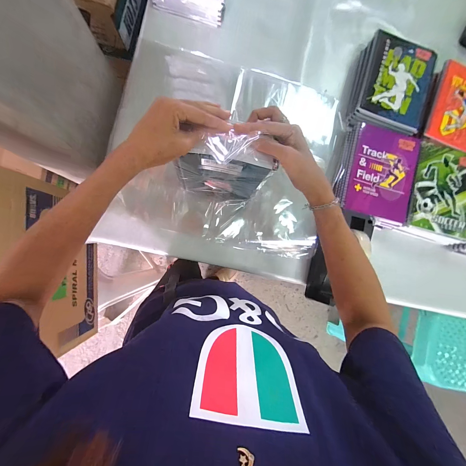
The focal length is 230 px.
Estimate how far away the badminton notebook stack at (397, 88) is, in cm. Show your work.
Edge pixels: (402, 38), (381, 124)
Real span ≈ 21.5 cm
Span in pixels = sqrt((402 - 381)^2 + (124 - 38)^2) = 89 px
Depth = focal length * real span / span in pixels = 230 * 21.5 / 89 = 55.6 cm
